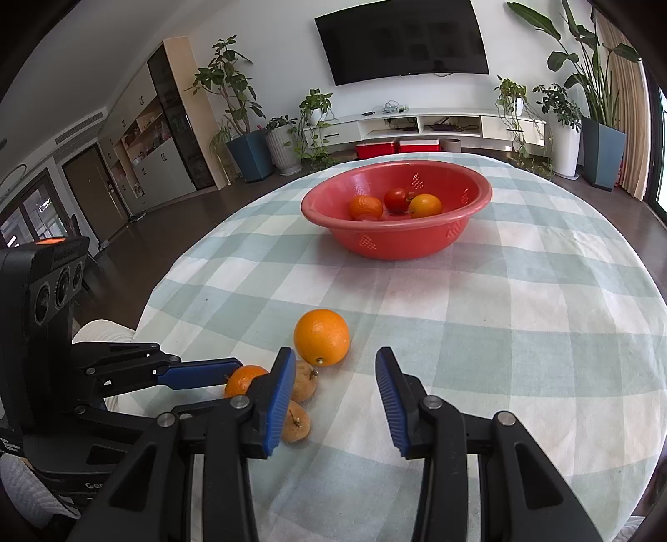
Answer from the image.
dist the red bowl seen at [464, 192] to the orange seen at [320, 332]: 22.0 centimetres
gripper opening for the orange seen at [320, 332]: 3.7 centimetres
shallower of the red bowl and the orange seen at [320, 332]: The orange
